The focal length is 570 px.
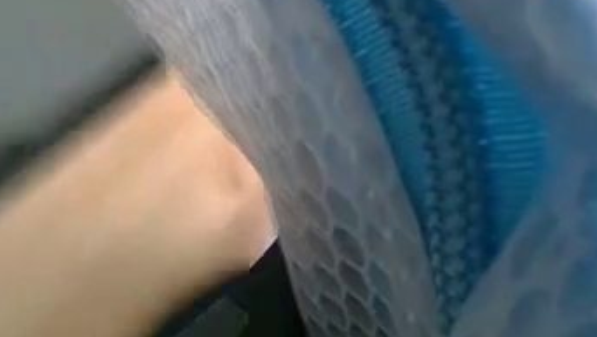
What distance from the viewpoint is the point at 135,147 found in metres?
0.35

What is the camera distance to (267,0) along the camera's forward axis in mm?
68

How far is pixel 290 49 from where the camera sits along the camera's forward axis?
0.226ft

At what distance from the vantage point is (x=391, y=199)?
66mm

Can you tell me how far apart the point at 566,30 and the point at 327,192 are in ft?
0.11

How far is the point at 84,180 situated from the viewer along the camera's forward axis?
0.32 metres

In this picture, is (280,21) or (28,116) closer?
(280,21)

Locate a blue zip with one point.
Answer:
(421,100)

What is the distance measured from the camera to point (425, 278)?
2.61 inches

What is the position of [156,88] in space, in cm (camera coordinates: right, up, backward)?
(-9.3, 5.3, -37.8)

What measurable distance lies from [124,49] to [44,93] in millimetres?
66

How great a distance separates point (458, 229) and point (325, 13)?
2.9cm

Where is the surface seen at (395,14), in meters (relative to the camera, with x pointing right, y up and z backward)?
(0.010, 0.016, -0.059)

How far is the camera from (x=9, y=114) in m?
0.31

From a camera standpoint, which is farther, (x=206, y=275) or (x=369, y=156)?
(x=206, y=275)

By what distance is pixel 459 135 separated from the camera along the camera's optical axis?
0.198 feet

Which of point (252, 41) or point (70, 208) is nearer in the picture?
point (252, 41)
